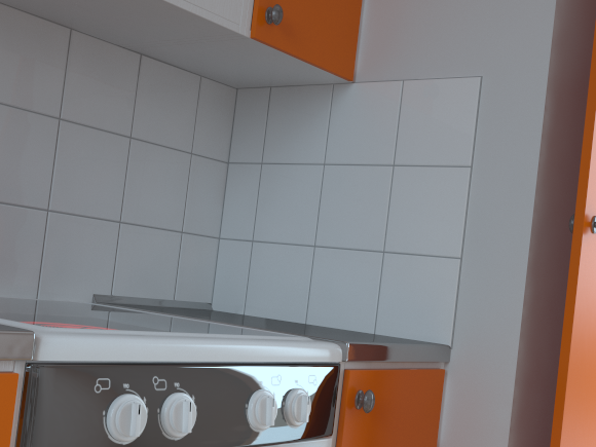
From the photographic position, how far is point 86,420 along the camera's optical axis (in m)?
1.10

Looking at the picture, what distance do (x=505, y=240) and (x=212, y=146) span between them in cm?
79

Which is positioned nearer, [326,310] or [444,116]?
[444,116]

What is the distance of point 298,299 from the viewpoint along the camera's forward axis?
6.77 ft

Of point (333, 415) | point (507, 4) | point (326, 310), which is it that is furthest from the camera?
point (326, 310)

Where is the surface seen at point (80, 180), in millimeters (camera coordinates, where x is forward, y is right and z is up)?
(1916, -450, 89)

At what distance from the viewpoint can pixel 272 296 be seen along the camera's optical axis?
2111 mm

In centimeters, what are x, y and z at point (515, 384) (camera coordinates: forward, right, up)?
(172, 42, -31)

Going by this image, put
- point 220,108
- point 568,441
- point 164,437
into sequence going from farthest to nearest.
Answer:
point 220,108 > point 568,441 > point 164,437

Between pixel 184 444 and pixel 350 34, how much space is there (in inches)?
43.5

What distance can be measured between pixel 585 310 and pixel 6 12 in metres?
1.23

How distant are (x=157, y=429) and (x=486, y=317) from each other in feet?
2.68

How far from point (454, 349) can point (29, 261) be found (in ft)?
2.84

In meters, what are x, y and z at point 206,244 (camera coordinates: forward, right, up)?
(2.21, -0.22, -0.05)

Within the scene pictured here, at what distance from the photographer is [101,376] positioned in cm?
112

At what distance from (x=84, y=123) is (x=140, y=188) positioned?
20 centimetres

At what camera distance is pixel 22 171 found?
5.93ft

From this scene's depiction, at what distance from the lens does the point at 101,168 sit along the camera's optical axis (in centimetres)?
195

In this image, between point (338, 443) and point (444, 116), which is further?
point (444, 116)

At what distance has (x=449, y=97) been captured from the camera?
189 centimetres

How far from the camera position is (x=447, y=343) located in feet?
5.95

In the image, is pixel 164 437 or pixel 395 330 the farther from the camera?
pixel 395 330

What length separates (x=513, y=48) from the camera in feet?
5.95
